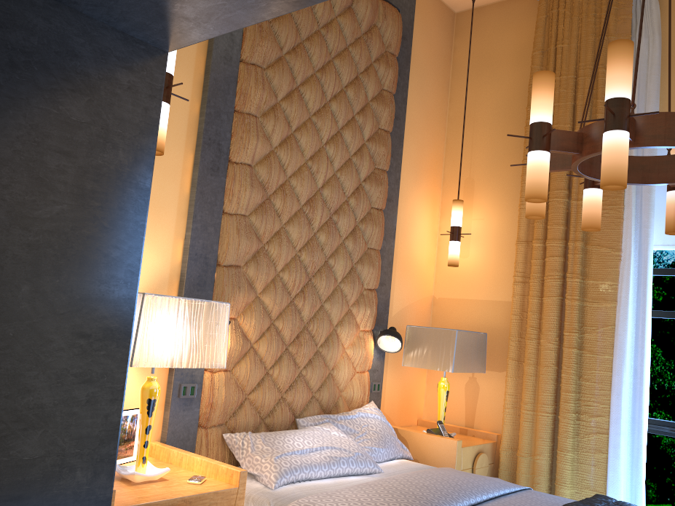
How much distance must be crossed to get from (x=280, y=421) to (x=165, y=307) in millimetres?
1494

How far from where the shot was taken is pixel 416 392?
5.23 metres

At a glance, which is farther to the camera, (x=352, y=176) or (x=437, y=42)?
(x=437, y=42)

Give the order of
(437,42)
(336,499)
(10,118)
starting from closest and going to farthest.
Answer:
1. (10,118)
2. (336,499)
3. (437,42)

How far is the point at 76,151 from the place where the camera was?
5.42ft

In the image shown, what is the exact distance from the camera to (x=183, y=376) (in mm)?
3367

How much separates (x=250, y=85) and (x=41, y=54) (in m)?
2.16

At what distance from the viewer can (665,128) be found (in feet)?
7.89

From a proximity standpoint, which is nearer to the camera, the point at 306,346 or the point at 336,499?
the point at 336,499

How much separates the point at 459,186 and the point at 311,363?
2.01 m

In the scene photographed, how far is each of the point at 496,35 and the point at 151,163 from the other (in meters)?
4.32

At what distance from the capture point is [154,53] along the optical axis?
1.84 m

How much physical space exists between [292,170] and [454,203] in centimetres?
169

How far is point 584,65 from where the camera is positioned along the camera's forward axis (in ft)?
15.4

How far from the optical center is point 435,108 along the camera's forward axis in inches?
215

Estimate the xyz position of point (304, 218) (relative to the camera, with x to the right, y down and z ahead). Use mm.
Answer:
(-210, -214, 4040)

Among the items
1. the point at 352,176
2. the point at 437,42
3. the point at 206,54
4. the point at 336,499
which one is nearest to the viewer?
the point at 336,499

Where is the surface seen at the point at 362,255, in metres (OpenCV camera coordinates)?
(0.18, 0.02, 4.56)

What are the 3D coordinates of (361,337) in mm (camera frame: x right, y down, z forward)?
(168, 593, 4524)

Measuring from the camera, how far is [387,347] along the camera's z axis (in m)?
4.69

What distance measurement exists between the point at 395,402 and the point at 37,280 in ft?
12.4

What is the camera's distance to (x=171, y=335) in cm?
268

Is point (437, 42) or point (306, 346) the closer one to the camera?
point (306, 346)
